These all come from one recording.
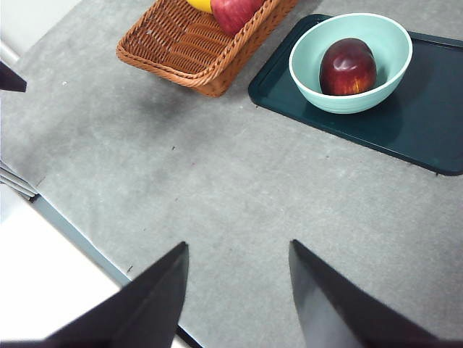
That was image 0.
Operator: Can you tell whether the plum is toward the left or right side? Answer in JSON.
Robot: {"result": "right"}
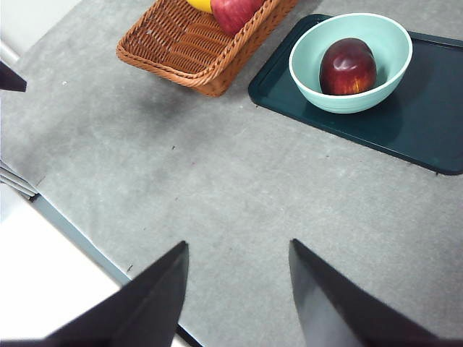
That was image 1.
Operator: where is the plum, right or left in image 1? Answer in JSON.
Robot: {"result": "right"}
